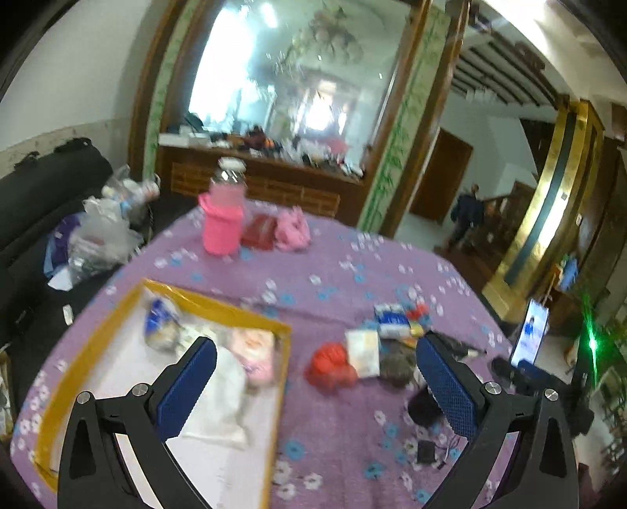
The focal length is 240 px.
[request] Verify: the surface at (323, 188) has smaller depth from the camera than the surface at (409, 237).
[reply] Yes.
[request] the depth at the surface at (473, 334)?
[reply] Somewhere near 45.8 centimetres.
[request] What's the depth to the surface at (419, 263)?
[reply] 68.7 centimetres or so.
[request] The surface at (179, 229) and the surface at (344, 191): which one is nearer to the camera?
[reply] It looks like the surface at (179, 229) is nearer.
